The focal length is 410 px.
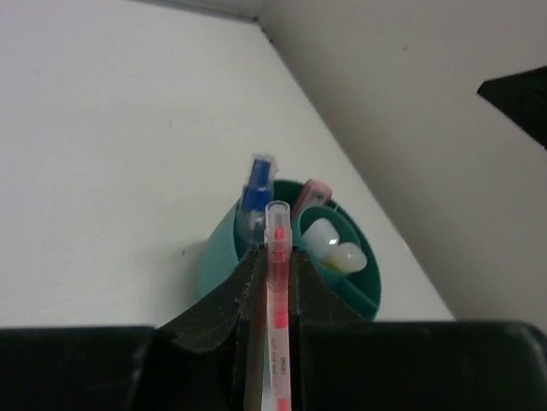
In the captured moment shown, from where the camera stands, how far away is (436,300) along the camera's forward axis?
21.84 inches

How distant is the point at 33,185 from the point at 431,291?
1.599ft

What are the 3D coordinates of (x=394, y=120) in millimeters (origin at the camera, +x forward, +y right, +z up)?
(640, 192, 135)

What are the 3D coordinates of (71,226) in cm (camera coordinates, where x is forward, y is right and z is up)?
(34.6, -16.6, -1.8)

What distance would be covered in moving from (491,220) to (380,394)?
1.990 feet

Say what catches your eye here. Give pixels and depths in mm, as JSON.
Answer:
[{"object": "round teal plastic divider cup", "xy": [218, 261], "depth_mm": 319}, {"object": "thin pink pen", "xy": [278, 234], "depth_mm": 145}]

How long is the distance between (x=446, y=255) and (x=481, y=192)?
11.2 cm

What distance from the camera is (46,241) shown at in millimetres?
329

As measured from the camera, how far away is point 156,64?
0.519 meters

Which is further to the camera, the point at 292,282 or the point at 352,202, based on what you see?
the point at 352,202

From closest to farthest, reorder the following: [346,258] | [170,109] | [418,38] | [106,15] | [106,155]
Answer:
[346,258], [106,155], [170,109], [106,15], [418,38]

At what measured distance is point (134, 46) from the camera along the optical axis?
51.5cm

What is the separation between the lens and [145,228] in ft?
1.251

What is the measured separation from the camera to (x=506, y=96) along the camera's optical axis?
31.5cm

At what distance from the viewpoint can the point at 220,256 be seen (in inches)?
12.46

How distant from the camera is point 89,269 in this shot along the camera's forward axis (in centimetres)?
33.3

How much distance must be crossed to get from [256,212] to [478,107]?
1.308 feet

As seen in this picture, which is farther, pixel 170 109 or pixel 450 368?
pixel 170 109
